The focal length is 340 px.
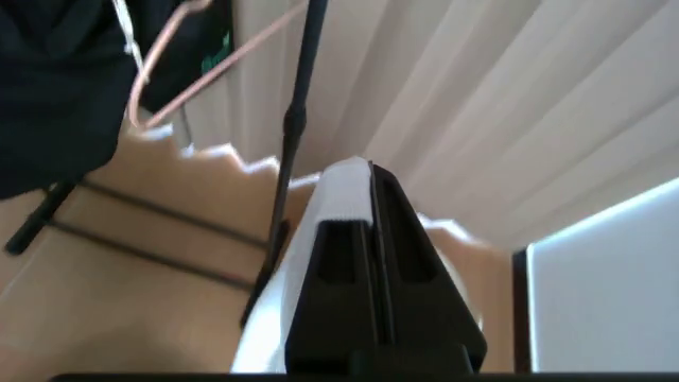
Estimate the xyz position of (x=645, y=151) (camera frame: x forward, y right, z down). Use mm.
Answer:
(882, 796, -104)

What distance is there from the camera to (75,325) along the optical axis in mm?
1026

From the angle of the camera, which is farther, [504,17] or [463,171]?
[463,171]

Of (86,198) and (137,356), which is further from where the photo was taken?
(86,198)

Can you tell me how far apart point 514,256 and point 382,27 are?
116.7 centimetres

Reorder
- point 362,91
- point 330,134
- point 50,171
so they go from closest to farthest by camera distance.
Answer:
point 50,171 → point 362,91 → point 330,134

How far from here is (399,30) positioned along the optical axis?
0.796 meters

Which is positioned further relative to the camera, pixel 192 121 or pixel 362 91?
pixel 192 121

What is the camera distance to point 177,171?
1.348m

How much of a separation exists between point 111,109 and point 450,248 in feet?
4.227

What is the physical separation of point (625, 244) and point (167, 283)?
4.782 ft

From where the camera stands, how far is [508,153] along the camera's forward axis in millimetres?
1013

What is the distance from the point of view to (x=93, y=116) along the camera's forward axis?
1.919 feet

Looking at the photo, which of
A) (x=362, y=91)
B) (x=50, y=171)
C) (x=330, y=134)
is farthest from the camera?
(x=330, y=134)

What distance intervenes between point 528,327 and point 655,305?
45.3cm

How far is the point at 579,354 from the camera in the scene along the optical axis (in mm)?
1060

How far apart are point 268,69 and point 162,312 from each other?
840 mm

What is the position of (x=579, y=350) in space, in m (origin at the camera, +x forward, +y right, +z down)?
(1.064, 0.755, 0.498)

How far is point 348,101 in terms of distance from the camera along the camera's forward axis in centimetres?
105.8

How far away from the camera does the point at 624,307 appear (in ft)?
3.205

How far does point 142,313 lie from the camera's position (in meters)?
1.091

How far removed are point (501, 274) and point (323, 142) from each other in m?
0.945

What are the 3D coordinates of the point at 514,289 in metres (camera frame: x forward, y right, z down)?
(1.427, 0.733, 0.408)
